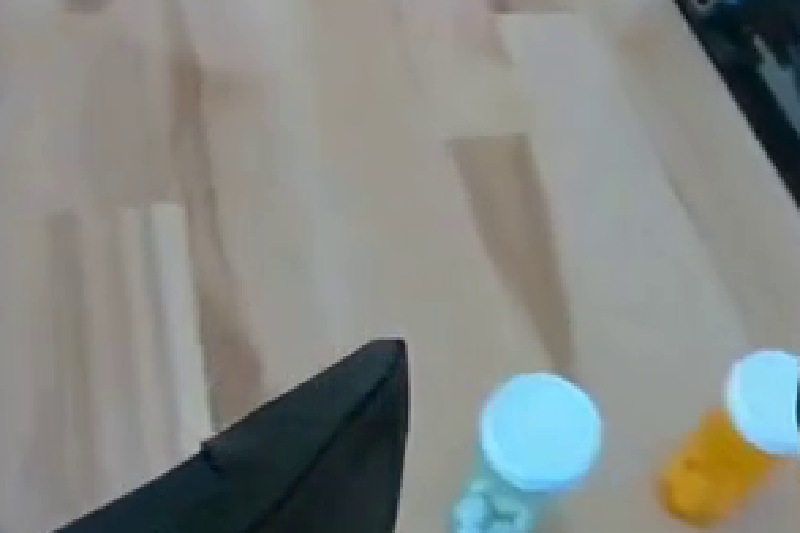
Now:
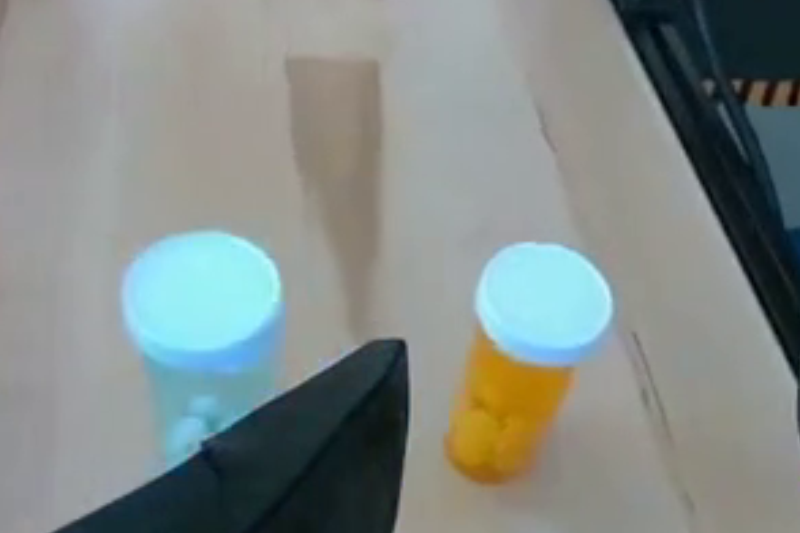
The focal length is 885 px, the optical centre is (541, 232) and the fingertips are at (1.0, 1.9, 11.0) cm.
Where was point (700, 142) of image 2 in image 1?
out of view
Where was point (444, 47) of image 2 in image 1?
[576, 113]
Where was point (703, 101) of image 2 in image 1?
[796, 144]
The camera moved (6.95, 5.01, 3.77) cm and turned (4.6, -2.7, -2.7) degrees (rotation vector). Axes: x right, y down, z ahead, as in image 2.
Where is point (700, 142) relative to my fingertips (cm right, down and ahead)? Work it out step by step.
In image 1: out of view, so can't triangulate
Depth by eye ≈ 32.5 cm
Right of the camera = (x - centre x) * depth / focal length = (700 - 541) * 32.5 / 885 = 5.8 cm
Down from the camera = (y - centre y) * depth / focal length = (142 - 232) * 32.5 / 885 = -3.3 cm
Offset = (right, down, depth) - fingertips = (5.8, -3.3, 32.5) - (1.0, 1.9, 11.0) = (4.8, -5.2, 21.5) cm
Would the fingertips close on that exact spot? no
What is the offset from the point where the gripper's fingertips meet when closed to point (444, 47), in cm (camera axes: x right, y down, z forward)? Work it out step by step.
In image 1: (576, 113)
Lens distortion: small
Without the rotation = (576, 113) rotated by (-4.6, 2.7, 2.7) degrees = (621, 187)
Disparity in x = 621 - 444 = 177 px
Pixels from centre = 621 - 541 = 80 px
Depth = (focal length * move right - pixels from centre * move ahead) / disparity = (885 * 6.95 - 80 * 3.77) / 177 = (6150.75 - 301.6) / 177 = 5849.15 / 177 = 33.0 cm
Right of the camera = (x - centre x) * depth / focal length = (444 - 541) * 33.0 / 885 = -3.6 cm
Down from the camera = (y - centre y) * depth / focal length = (47 - 232) * 33.0 / 885 = -6.9 cm
Offset = (right, down, depth) - fingertips = (-3.6, -6.9, 33.0) - (1.0, 1.9, 11.0) = (-4.6, -8.8, 22.0) cm
Would the fingertips close on that exact spot? no
